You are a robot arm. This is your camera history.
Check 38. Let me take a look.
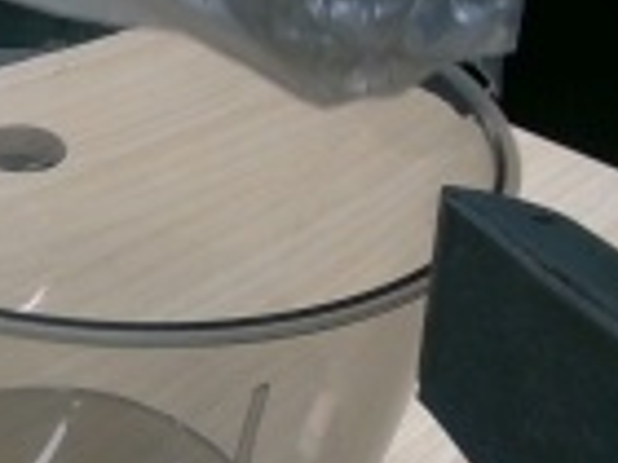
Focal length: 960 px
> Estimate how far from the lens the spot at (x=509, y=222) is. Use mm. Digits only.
102
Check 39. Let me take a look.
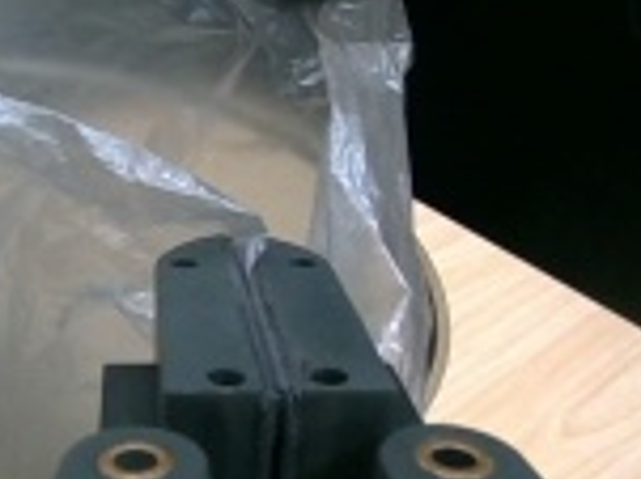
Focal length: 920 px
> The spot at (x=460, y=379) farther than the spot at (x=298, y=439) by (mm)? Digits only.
380
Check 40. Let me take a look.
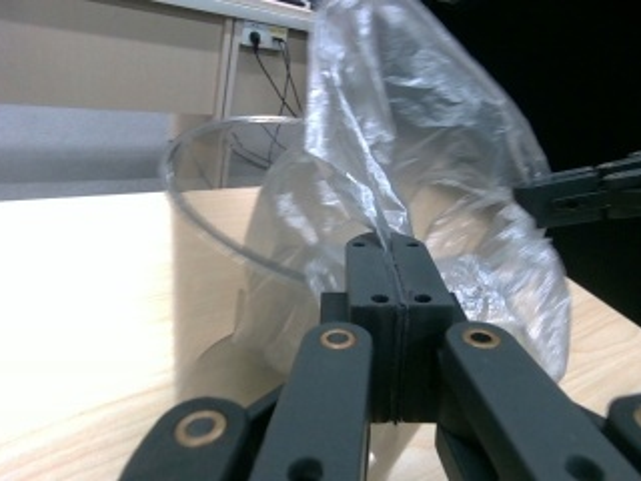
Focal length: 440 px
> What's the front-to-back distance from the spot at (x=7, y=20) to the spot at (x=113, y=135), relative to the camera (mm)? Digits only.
868
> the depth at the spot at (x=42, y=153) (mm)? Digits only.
1779
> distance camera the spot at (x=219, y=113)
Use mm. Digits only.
1628
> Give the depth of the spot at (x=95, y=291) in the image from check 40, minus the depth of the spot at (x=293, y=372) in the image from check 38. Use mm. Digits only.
179
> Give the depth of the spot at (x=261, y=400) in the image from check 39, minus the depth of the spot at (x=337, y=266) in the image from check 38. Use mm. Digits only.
-163
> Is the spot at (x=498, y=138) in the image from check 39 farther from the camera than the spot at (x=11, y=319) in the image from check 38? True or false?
true
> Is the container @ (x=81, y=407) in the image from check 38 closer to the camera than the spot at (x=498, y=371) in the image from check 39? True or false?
true
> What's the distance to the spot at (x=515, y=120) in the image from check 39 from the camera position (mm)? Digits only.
1106
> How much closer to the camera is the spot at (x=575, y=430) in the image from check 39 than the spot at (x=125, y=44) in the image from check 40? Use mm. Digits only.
911
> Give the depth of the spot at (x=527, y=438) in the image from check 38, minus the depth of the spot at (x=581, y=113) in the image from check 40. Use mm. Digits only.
-891
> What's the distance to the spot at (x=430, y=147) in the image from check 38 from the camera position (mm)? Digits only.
219
